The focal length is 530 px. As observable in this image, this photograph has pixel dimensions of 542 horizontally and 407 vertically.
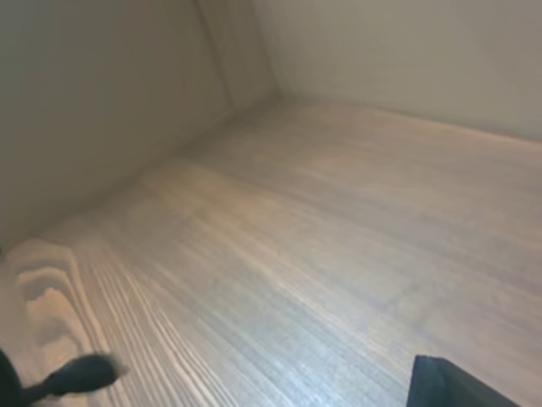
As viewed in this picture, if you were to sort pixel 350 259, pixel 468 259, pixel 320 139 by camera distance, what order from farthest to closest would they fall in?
pixel 320 139 → pixel 350 259 → pixel 468 259

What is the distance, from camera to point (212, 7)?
1014mm

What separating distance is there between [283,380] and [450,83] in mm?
498

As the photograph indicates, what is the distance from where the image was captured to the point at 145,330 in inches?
24.72

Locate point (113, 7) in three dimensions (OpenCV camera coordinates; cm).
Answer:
(-28.5, -35.5, 91.4)

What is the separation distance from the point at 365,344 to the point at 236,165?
1.547 feet

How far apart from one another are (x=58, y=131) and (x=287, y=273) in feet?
1.771

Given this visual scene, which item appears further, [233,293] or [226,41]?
[226,41]

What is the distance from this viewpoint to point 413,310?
21.12 inches

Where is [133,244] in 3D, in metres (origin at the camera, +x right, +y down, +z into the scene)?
(-0.216, 0.064, 0.803)

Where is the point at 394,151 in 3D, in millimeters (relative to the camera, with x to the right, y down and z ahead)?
(181, -78, 796)

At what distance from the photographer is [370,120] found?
0.899m

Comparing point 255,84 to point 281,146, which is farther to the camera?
point 255,84

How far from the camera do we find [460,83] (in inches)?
30.03

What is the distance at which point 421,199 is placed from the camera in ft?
2.236

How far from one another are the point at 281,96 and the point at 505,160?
53.6 cm

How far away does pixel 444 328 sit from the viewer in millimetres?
509

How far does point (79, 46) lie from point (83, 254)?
1.226ft

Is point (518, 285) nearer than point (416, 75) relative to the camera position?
Yes

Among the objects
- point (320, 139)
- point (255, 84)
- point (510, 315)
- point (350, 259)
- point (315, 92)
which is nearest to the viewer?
point (510, 315)

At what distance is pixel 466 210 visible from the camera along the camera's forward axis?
0.638 m

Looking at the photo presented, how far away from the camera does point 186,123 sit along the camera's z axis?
3.446ft

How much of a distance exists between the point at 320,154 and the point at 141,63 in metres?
0.390
